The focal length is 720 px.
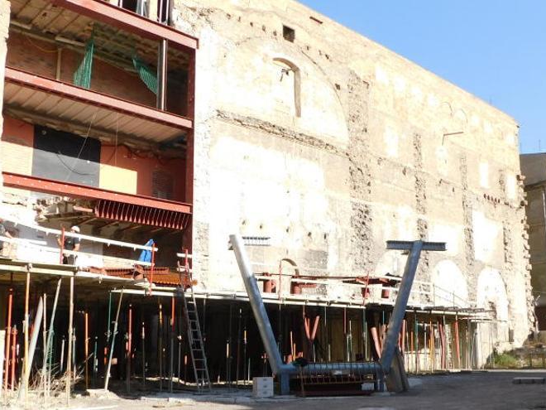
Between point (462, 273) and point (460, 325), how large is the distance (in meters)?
4.04

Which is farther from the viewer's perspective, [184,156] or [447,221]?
[447,221]

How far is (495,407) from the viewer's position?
482 inches

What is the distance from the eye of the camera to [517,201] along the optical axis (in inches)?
1456

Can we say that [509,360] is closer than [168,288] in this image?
No

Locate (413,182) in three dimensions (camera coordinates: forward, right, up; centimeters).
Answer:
(2994, 588, 94)

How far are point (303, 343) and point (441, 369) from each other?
893 centimetres

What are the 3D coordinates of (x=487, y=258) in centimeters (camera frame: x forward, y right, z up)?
(3371, 1015, -250)

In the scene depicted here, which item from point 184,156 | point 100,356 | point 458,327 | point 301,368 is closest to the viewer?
point 301,368

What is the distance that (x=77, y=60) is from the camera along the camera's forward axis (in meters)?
21.7

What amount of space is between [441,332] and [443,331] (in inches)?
7.8

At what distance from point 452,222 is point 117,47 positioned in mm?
16984

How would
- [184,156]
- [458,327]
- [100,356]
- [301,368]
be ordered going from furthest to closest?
[458,327] → [184,156] → [100,356] → [301,368]

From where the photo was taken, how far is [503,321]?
31766 millimetres

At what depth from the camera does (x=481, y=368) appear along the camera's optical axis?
30.7m

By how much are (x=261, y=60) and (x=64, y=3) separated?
7.23 m

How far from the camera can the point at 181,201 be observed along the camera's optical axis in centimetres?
2240

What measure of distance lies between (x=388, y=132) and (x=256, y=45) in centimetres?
774

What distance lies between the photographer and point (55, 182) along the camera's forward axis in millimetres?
18580

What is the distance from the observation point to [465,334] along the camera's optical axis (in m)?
28.4

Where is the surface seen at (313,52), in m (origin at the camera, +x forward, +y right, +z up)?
(26.20, 1.47, 5.57)

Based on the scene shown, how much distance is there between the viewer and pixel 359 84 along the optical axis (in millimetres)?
28018

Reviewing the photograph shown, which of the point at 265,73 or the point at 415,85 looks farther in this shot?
the point at 415,85
